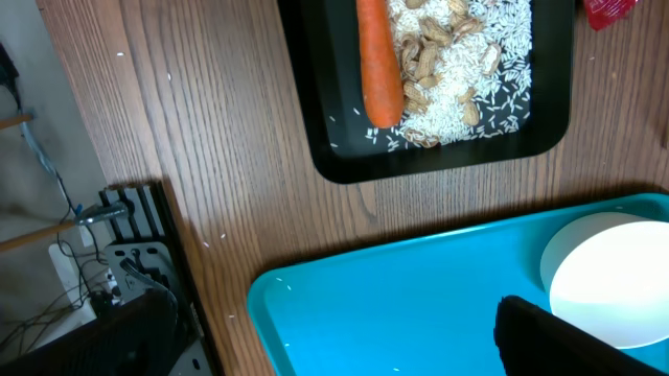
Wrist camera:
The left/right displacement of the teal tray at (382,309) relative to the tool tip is 49 millimeters to the right.
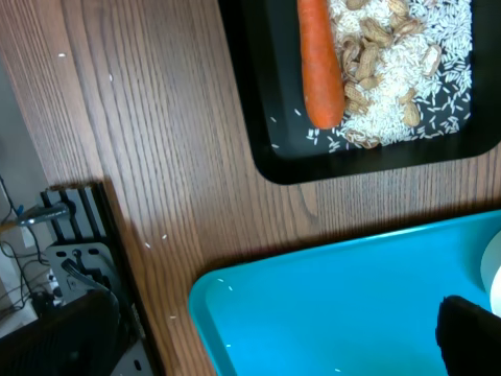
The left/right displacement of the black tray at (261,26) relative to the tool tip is 13 millimeters to the left.
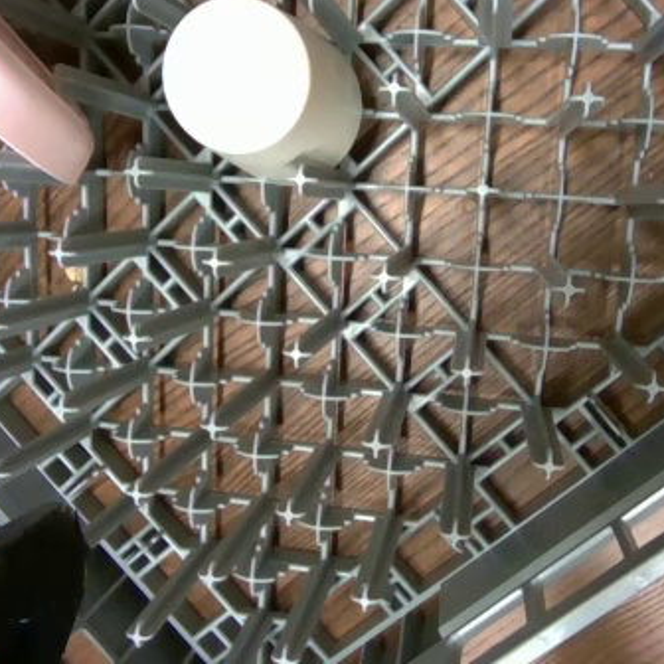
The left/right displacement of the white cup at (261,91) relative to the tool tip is 46 millimeters to the left.
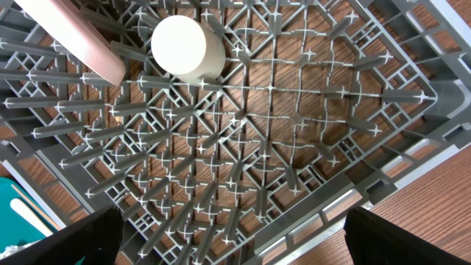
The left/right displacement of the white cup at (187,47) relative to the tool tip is 47 millimeters to the left.
